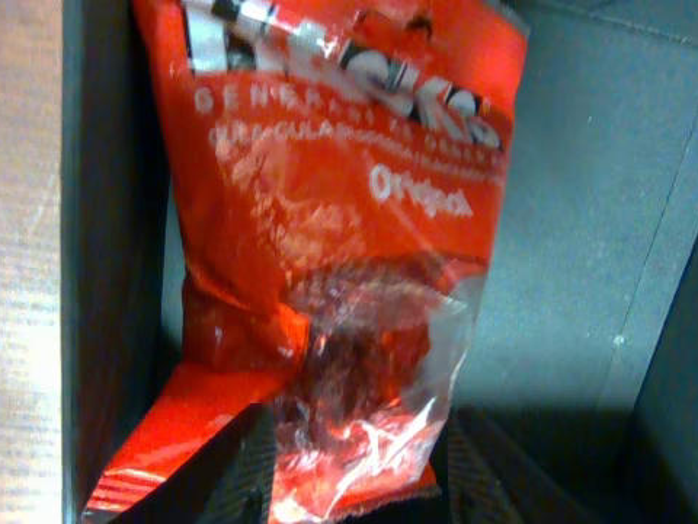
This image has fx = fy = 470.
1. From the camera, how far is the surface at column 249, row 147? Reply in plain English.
Maybe 90 mm.
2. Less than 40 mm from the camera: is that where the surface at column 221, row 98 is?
No.
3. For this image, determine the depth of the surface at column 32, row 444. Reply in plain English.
It's roughly 159 mm from the lens.
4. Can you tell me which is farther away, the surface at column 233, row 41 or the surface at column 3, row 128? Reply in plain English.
That's the surface at column 3, row 128.
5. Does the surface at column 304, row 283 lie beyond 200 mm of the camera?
No.
